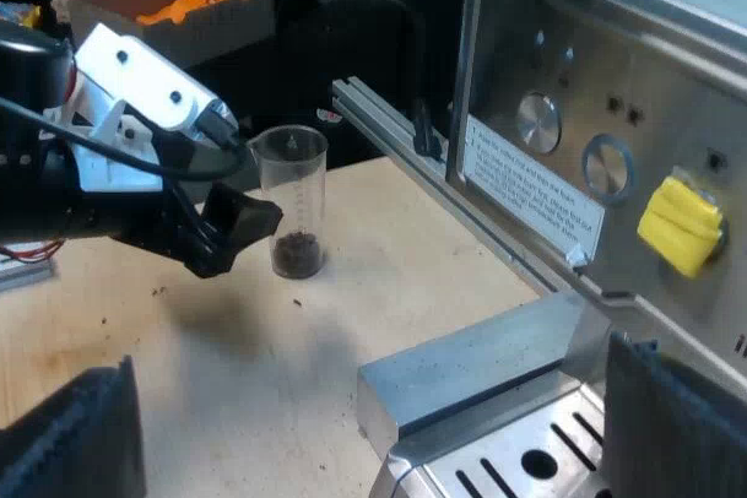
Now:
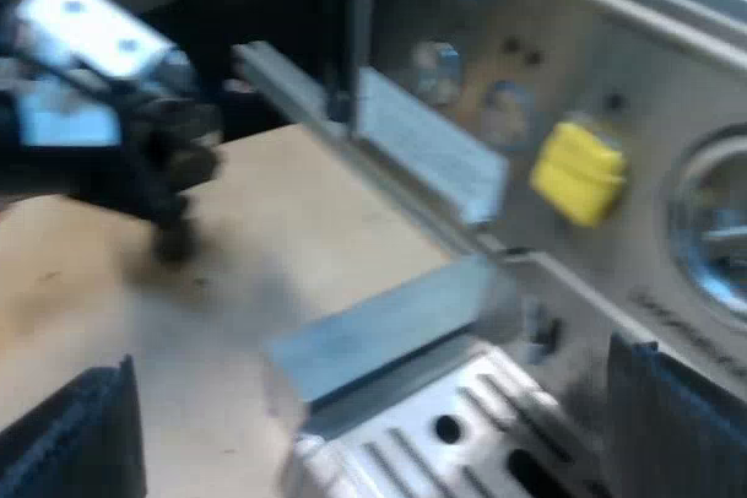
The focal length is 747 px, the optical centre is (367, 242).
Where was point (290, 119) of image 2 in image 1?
[383, 149]
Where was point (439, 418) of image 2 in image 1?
[530, 453]
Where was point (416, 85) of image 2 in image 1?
[515, 134]
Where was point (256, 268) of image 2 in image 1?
[350, 294]
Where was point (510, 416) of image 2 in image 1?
[599, 456]
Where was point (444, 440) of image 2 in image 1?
[533, 475]
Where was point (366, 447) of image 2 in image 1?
[456, 474]
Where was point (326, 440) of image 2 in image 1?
[417, 465]
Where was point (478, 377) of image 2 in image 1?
[570, 414]
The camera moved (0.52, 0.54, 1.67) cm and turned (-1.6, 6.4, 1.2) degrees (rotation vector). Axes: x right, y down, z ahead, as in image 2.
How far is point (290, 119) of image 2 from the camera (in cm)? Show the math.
In image 1: (383, 149)
Lens distortion: small
Without the rotation = (383, 149) rotated by (1.6, -6.4, -1.2) degrees = (297, 128)
Shift in y = 128 - 119 = 9 px, too small to triangulate
Depth by eye ≈ 73.0 cm
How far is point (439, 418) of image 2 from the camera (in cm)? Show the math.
In image 1: (530, 453)
Lens distortion: small
Without the rotation = (530, 453) rotated by (1.6, -6.4, -1.2) degrees = (447, 425)
Shift in x = 447 - 439 = 8 px, too small to triangulate
Depth by eye ≈ 39.0 cm
